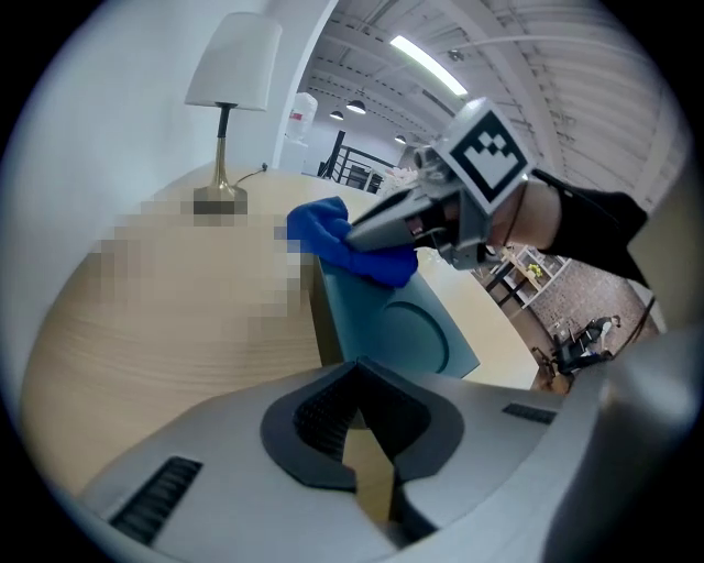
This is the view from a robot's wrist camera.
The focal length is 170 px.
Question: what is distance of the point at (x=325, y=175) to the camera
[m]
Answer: 3.794 m

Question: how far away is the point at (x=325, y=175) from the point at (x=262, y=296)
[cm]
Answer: 449.3 cm

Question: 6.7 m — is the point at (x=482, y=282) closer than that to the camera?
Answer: yes

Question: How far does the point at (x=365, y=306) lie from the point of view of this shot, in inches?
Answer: 5.9 in

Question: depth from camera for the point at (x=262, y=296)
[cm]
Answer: 19.7 cm

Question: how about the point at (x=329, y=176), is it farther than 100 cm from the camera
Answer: yes

